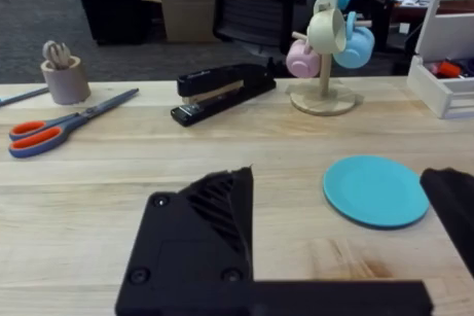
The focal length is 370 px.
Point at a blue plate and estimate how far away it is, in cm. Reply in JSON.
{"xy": [373, 190], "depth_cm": 42.0}
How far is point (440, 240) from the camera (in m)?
0.368
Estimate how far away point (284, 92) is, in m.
0.622
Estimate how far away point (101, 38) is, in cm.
310.0
